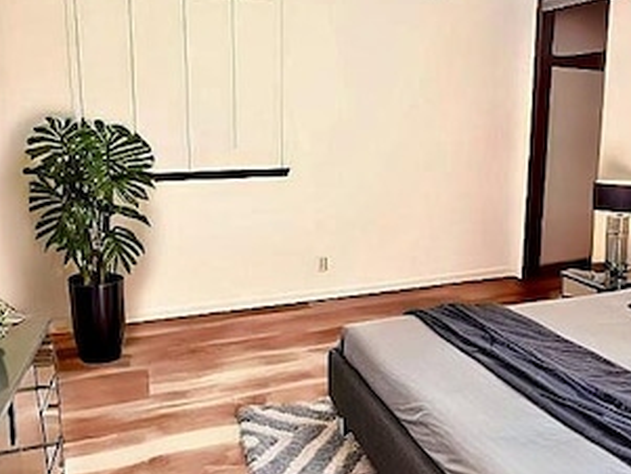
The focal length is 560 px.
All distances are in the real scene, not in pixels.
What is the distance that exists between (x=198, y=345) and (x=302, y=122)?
1646 millimetres

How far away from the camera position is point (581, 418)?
1792 mm

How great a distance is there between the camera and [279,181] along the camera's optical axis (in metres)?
4.01

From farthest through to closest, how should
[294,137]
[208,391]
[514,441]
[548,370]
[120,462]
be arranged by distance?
1. [294,137]
2. [208,391]
3. [120,462]
4. [548,370]
5. [514,441]

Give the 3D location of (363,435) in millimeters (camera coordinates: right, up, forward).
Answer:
(193, -749, 2279)

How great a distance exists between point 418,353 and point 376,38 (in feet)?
8.51

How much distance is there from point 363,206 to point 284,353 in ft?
4.46

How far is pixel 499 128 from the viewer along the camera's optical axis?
178 inches

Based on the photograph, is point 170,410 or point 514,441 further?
point 170,410

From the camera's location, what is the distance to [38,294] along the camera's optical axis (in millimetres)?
3690

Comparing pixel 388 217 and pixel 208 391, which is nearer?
pixel 208 391

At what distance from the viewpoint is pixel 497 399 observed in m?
1.93

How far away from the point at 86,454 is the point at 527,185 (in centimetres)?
367

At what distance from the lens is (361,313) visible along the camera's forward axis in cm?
406

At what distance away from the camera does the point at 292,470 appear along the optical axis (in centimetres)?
239

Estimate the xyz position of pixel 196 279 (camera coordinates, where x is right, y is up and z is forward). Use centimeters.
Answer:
(-82, -27, 399)

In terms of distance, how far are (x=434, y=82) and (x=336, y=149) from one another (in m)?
0.97

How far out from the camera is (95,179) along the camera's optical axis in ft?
10.1

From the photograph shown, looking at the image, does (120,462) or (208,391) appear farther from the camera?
(208,391)

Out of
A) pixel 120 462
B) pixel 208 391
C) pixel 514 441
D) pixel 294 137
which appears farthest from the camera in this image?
pixel 294 137

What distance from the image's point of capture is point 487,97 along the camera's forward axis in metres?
4.42

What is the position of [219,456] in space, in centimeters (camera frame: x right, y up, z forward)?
(-40, -91, 253)

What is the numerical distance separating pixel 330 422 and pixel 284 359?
2.38ft
